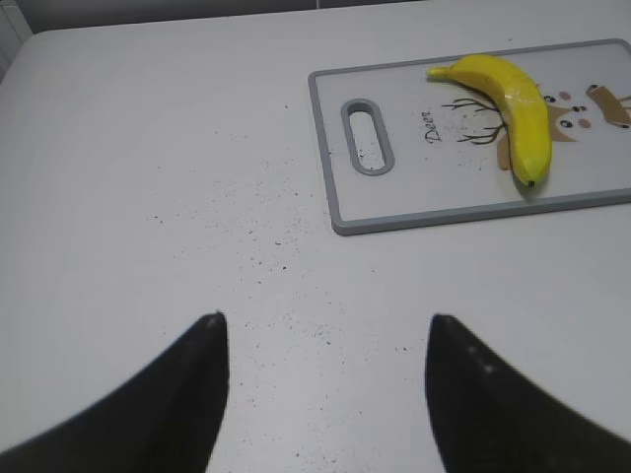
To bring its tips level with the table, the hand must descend 0.217m.
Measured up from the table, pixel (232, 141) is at 0.000m.
